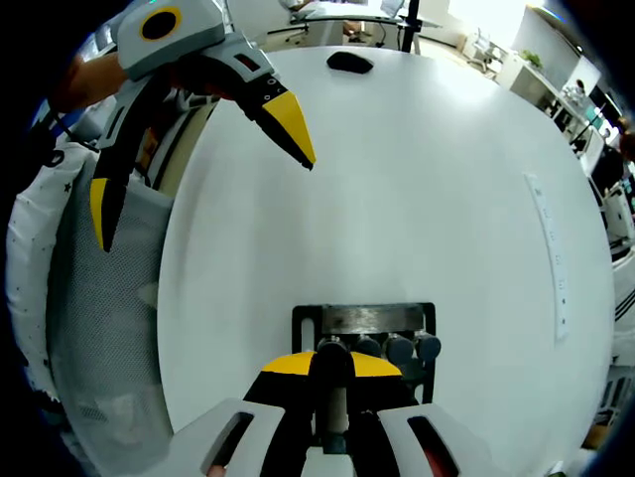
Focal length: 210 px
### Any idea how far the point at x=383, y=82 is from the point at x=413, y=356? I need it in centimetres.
42.7 cm

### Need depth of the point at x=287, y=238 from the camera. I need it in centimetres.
21.0 cm

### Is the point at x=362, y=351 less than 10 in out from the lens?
yes

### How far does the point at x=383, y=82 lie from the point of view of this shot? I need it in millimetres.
288 mm

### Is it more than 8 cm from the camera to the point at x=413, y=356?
yes

